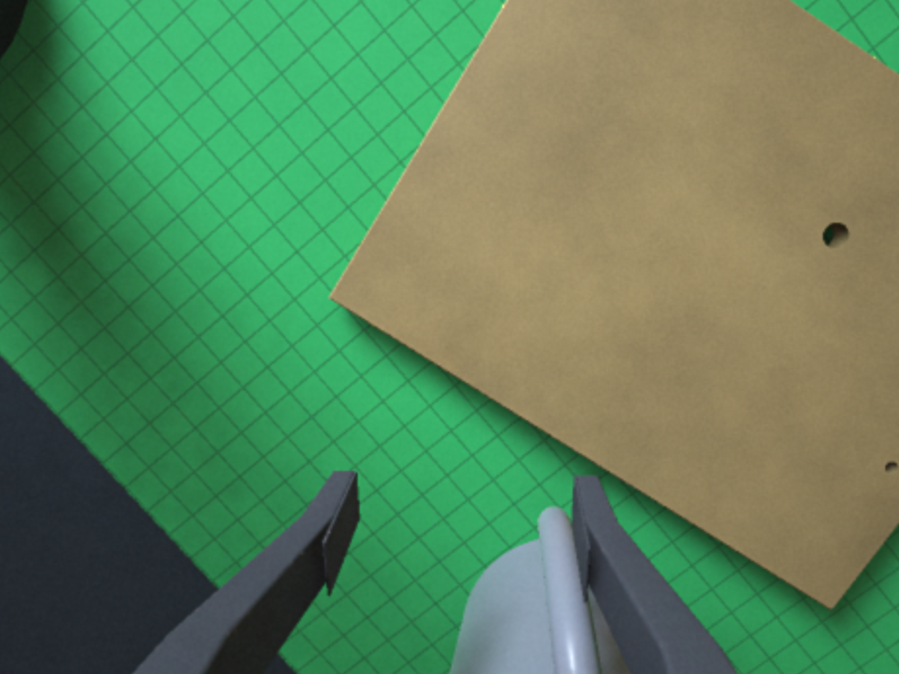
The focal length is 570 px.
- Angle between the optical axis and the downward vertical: 12 deg
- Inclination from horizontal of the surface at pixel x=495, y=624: 86 deg
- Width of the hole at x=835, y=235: 1 centimetre
